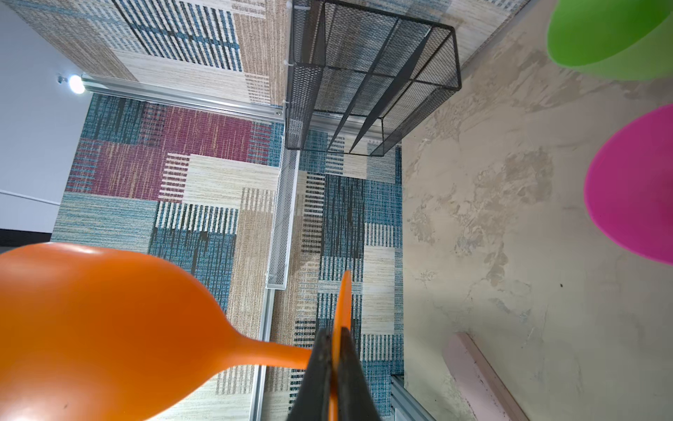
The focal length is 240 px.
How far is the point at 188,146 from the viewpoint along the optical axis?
70.2 centimetres

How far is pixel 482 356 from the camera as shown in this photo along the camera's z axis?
16.39 inches

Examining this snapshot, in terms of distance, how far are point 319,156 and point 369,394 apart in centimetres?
76.3

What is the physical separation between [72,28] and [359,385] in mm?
812

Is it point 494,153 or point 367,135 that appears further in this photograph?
point 367,135

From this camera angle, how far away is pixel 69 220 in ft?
1.99

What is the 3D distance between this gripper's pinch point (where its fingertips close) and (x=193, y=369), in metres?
0.06

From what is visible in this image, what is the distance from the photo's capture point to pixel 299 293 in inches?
27.97

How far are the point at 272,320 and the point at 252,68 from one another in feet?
2.09

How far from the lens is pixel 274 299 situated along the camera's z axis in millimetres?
693

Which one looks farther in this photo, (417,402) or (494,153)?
(417,402)

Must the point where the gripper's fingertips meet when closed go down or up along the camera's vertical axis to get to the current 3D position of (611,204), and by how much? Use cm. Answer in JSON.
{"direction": "up", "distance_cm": 5.3}

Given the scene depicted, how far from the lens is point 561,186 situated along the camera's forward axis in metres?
0.33

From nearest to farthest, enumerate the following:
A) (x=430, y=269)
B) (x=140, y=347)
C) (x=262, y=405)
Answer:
1. (x=140, y=347)
2. (x=430, y=269)
3. (x=262, y=405)

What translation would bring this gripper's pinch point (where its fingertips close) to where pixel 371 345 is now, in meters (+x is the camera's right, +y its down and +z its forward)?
(0.118, 0.346, 0.637)

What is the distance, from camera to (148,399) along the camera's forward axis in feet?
0.30

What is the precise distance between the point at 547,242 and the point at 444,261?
8.76 inches

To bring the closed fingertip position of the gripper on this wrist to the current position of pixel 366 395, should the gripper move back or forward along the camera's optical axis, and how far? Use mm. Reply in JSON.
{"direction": "back", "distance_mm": 32}

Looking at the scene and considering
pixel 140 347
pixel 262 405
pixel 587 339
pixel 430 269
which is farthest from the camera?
pixel 262 405

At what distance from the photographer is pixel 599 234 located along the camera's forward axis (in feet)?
0.93

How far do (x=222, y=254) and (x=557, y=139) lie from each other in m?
0.75

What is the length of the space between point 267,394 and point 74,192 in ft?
2.35

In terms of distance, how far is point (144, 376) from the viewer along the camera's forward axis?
0.09 metres

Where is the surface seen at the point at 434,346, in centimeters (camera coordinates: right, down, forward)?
(23.6, 29.9, 55.1)

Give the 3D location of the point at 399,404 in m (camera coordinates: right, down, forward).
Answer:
(0.187, 0.518, 0.668)

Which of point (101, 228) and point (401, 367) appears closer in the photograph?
point (101, 228)

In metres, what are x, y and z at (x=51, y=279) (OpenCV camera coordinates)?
(-0.105, 0.025, 0.088)
